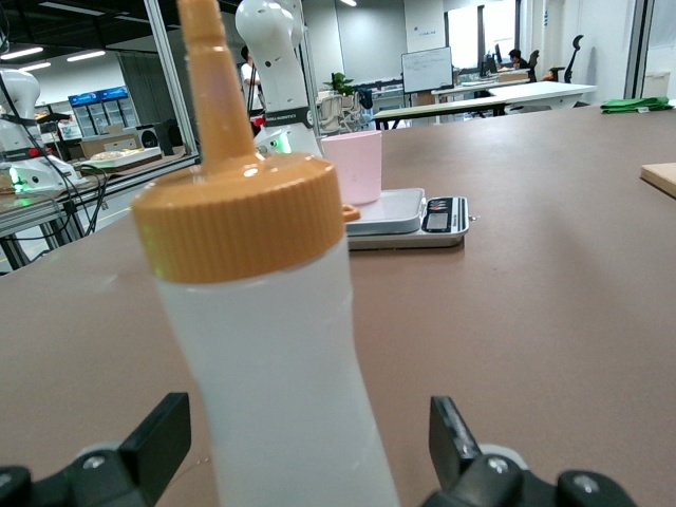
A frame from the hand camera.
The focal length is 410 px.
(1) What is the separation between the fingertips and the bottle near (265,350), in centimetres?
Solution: Approximately 7.7 cm.
